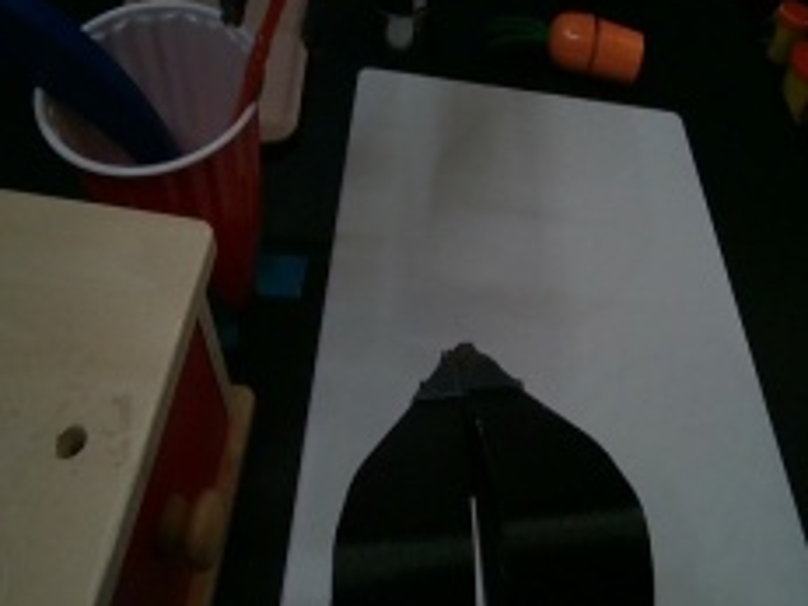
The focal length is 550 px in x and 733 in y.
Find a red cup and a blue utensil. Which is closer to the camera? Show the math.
Red cup: pixel (183, 54), depth ≈ 27.1 cm
Blue utensil: pixel (61, 57), depth ≈ 21.2 cm
Comparison: 21.2 < 27.1
Closer: blue utensil
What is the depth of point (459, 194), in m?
0.363
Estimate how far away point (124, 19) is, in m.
0.255
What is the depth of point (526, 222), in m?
0.358
